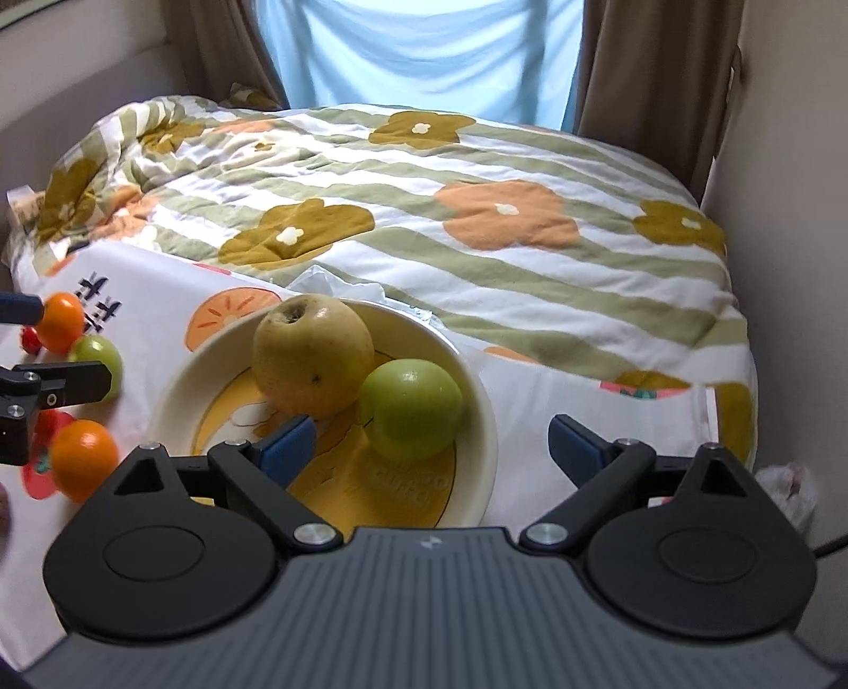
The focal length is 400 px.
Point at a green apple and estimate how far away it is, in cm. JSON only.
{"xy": [411, 407], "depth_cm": 18.7}
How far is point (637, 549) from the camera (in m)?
0.048
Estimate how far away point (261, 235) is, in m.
0.714
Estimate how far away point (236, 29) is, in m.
1.150
